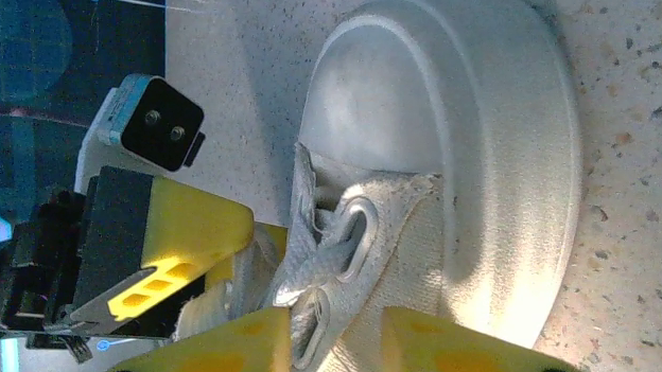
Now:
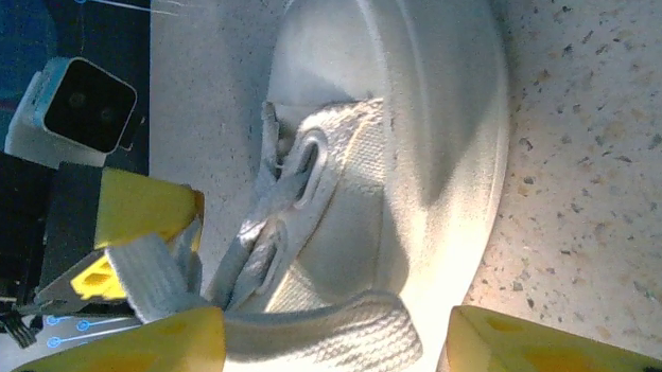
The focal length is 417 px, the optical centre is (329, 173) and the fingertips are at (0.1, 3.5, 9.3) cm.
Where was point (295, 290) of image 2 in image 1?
out of view
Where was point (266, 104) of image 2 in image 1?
[300, 147]
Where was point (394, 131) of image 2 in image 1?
[456, 211]
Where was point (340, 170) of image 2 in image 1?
[391, 246]
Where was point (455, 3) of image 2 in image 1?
[524, 59]
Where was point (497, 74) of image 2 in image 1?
[569, 137]
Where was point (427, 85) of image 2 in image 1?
[494, 158]
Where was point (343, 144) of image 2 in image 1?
[395, 219]
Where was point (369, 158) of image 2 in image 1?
[426, 237]
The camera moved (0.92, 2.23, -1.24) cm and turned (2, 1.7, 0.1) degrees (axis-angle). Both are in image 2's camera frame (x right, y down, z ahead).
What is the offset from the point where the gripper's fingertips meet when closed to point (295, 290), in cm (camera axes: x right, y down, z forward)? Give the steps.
In image 1: out of view, so can't triangulate
Depth: about 11.7 cm
Right of the camera = (x - centre x) * depth / focal length = (295 - 329) * 11.7 / 417 = -1.0 cm
Down from the camera = (y - centre y) * depth / focal length = (290 - 173) * 11.7 / 417 = 3.3 cm
From the fingertips = (right, down, depth) - fingertips = (-1.0, 3.3, 11.7) - (0.1, 3.5, 9.3) = (-1.1, -0.2, 2.4) cm
Is that point where the fingertips would close? no
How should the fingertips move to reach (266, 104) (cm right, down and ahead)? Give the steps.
In image 1: (300, 147)
Lens distortion: small
Without the rotation = (300, 147) rotated by (-2, -1.7, -0.1) degrees = (288, 162)
Parallax in y = 162 - 104 = 58 px
Pixels from centre = 162 - 173 = -11 px
Depth = (focal length * move down - pixels from centre * move ahead) / parallax = (417 * 2.23 - (-11) * (-1.24)) / 58 = (929.91 - 13.64) / 58 = 916.27 / 58 = 15.8 cm
Right of the camera = (x - centre x) * depth / focal length = (266 - 329) * 15.8 / 417 = -2.4 cm
Down from the camera = (y - centre y) * depth / focal length = (104 - 173) * 15.8 / 417 = -2.6 cm
From the fingertips = (right, down, depth) - fingertips = (-2.4, -2.6, 15.8) - (0.1, 3.5, 9.3) = (-2.5, -6.1, 6.5) cm
Is that point where the fingertips would close? no
